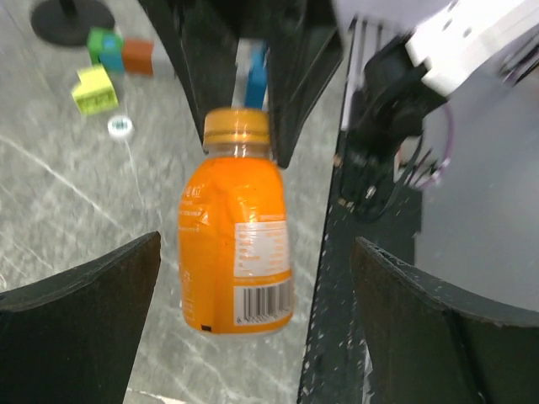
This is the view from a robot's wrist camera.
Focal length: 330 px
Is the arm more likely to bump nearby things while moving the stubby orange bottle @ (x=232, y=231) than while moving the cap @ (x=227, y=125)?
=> yes
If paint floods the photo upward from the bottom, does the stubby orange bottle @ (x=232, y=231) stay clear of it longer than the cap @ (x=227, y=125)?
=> no
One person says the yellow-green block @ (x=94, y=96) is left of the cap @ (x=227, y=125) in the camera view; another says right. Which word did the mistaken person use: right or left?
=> right
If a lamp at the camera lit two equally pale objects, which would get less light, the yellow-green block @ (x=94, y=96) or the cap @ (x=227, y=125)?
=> the yellow-green block
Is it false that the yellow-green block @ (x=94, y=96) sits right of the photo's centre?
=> yes
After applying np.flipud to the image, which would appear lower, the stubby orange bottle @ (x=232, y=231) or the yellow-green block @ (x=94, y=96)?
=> the yellow-green block
